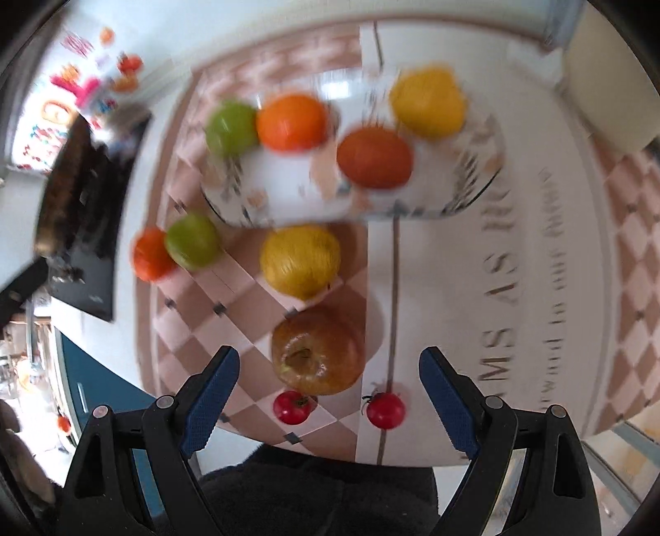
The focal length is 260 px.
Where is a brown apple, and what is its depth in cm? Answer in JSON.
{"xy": [317, 355], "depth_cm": 15.3}
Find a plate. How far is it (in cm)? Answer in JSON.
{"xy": [288, 198], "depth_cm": 21.6}
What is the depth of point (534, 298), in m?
0.159
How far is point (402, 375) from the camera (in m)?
0.188
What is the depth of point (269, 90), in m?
0.247
